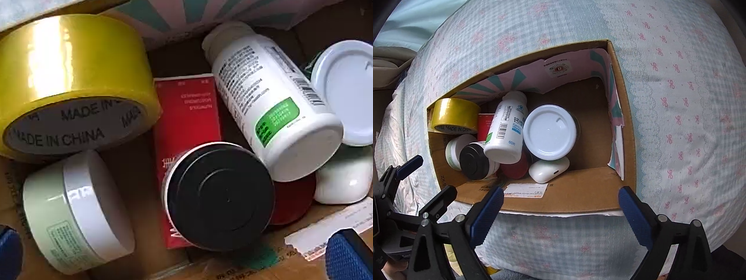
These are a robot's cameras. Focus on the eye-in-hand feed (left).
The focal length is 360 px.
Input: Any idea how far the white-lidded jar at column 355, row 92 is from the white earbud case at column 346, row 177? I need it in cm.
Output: 5.5 centimetres.
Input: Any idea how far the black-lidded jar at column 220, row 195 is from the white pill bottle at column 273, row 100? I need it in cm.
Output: 5.6 centimetres.
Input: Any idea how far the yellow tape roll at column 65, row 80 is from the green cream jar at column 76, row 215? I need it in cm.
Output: 7.4 centimetres.
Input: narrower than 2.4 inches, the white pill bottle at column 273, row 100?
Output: Yes.
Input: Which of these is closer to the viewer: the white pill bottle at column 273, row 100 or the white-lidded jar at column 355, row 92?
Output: The white pill bottle.
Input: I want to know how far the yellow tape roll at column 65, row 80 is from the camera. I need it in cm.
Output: 14.9 centimetres.
